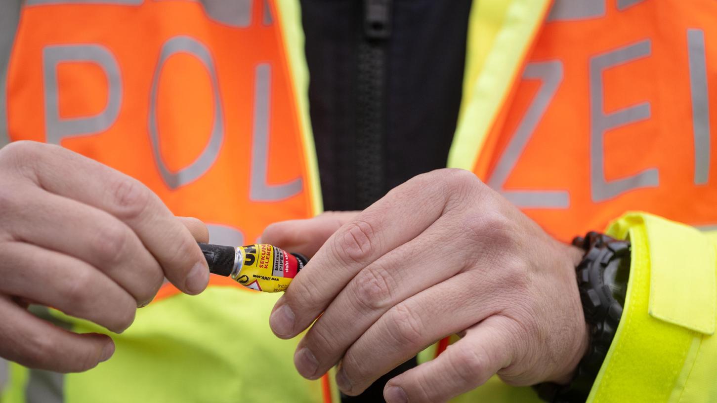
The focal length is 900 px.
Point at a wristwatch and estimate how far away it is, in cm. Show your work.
Position in the image: (596, 309)
Edges: (572, 401), (612, 238)
Span in the image = sqrt((612 - 572)^2 + (401 - 238)^2) = 168 px
Real span ≈ 5.6 cm
Depth = focal length * real span / span in the image = 900 * 5.6 / 168 = 30.0 cm
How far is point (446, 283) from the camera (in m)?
0.28
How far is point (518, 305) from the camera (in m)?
0.28
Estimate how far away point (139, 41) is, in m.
0.36
